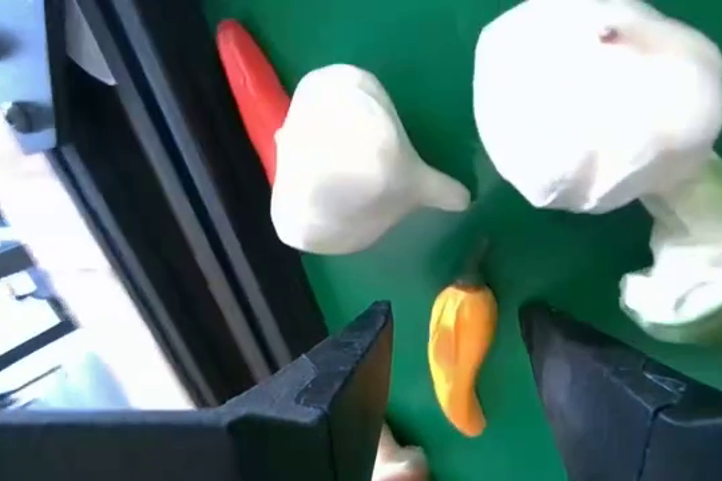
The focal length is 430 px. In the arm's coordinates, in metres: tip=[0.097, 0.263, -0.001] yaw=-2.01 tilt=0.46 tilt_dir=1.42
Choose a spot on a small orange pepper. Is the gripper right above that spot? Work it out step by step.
Small orange pepper: pixel (459, 358)
Spot straight below the gripper: (462, 320)
Error right in the picture ≈ 0.001 m
Error up in the picture ≈ -0.009 m
Picture right, in the arm's axes = (cos(yaw), sin(yaw)) = (cos(-2.01), sin(-2.01)) = (-0.425, -0.905)
Picture up, in the arm's axes = (-sin(yaw), cos(yaw)) = (0.905, -0.425)
Move = error right × picture right + error up × picture up = 0.001 × (-0.425, -0.905) + (-0.009) × (0.905, -0.425) = (-0.009, 0.003) m
New position = tip + move = (0.097, 0.263) + (-0.009, 0.003) = (0.088, 0.266) m
Distance to move = √((-0.009)² + 0.003²) = 0.009 m
Lined up (within 0.02 m)? 0.009 < 0.02, so yes
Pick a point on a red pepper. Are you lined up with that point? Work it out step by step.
Red pepper: pixel (252, 94)
Spot straight below the gripper: (462, 320)
Error right in the picture ≈ -0.053 m
Error up in the picture ≈ 0.052 m
Picture right, in the arm's axes = (cos(yaw), sin(yaw)) = (cos(-2.01), sin(-2.01)) = (-0.425, -0.905)
Picture up, in the arm's axes = (-sin(yaw), cos(yaw)) = (0.905, -0.425)
Move = error right × picture right + error up × picture up = -0.053 × (-0.425, -0.905) + 0.052 × (0.905, -0.425) = (0.070, 0.026) m
New position = tip + move = (0.097, 0.263) + (0.070, 0.026) = (0.167, 0.289) m
Distance to move = √(0.070² + 0.026²) = 0.075 m
Lined up (within 0.02 m)? 0.075 ≥ 0.02, so no
